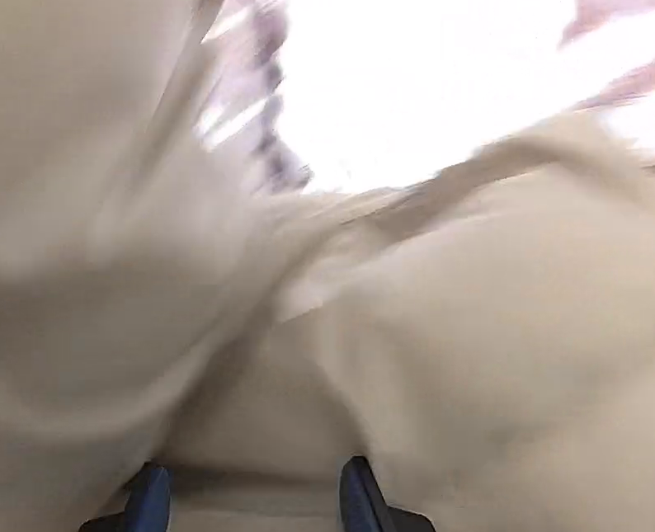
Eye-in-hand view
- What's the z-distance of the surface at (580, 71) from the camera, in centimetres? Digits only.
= 33.8
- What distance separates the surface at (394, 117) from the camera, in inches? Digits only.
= 15.6
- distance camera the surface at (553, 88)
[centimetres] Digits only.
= 34.9
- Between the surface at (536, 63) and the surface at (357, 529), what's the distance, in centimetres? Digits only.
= 36.9
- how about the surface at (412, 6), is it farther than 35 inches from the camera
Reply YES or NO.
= NO
